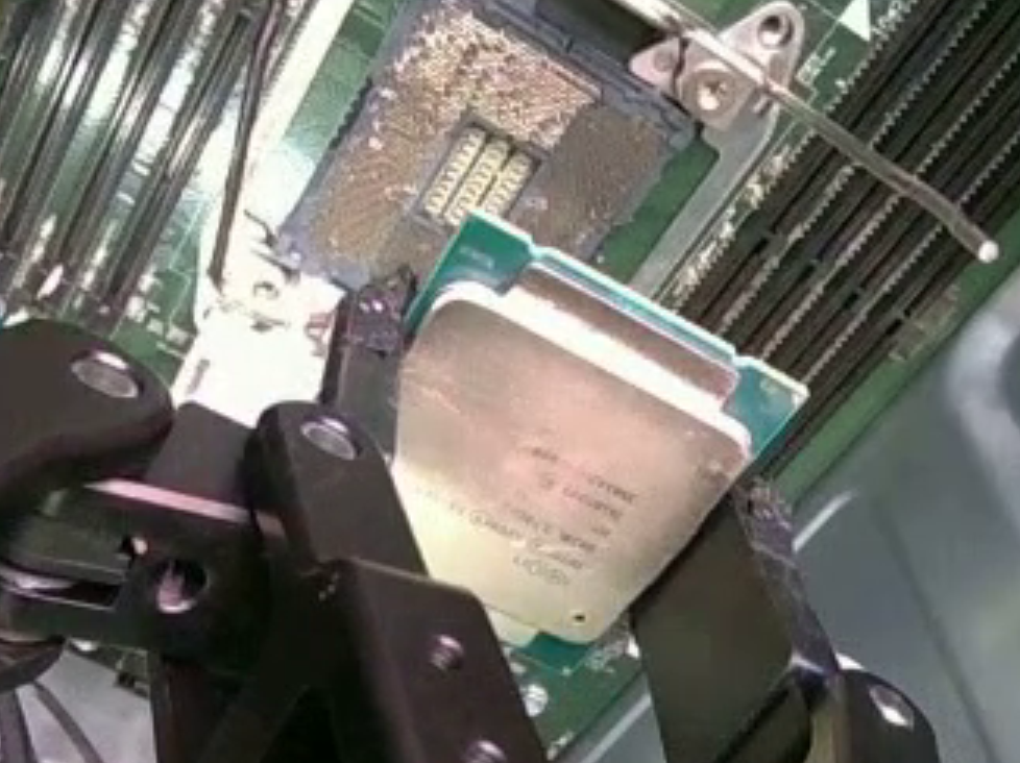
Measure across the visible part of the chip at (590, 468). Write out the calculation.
True span ≈ 4.2 cm
Opposite edges: (402, 359), (697, 531)
Span in the image = √((697 − 402)² + (531 − 359)²) = 341 px
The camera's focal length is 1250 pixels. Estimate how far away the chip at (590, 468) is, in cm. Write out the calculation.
Distance = focal length × true span / span in the image = 1250 × 4.2 / 341 = 15.4 cm
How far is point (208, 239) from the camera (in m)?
0.221
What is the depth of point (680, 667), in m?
0.146
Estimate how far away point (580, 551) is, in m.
0.156
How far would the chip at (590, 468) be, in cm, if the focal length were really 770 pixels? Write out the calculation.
Distance = focal length × true span / span in the image = 770 × 4.2 / 341 = 9.5 cm
